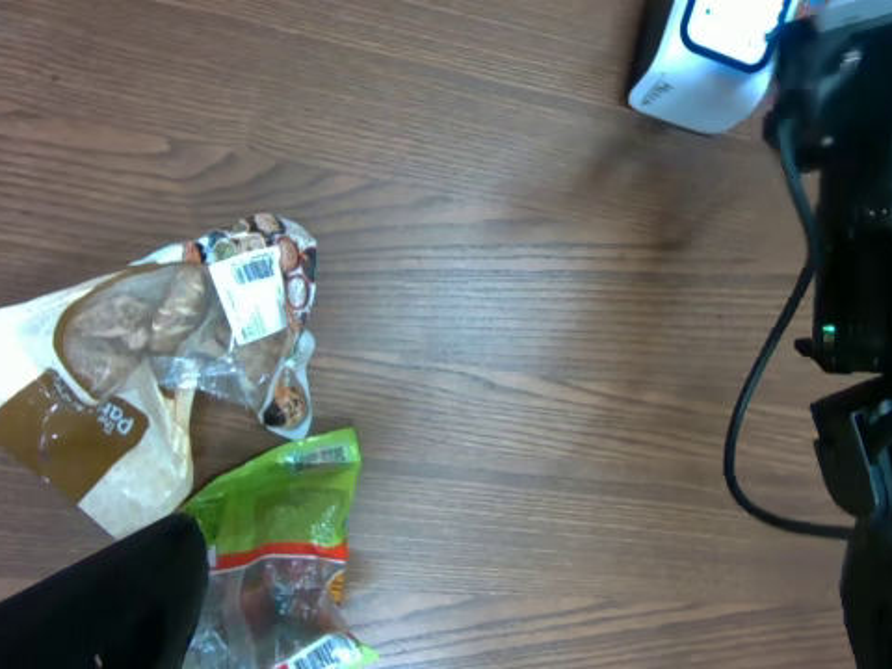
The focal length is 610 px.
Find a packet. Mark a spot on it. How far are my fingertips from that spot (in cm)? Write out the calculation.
Where the fingertips would meet: pixel (509, 550), depth ≈ 9.5 cm
Packet: pixel (69, 372), depth ≈ 33.5 cm
Ahead = object depth - fingertip depth = 33.5 - 9.5 = 24.0 cm
Right of the fingertips ≈ -24.9 cm
Down from the fingertips ≈ -1.4 cm
Distance = √(ahead² + right² + down²) = √(24.0² + (-24.9)² + (-1.4)²) = 34.6 cm
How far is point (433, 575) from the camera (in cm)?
42.6
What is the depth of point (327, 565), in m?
0.385
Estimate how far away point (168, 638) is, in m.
0.086
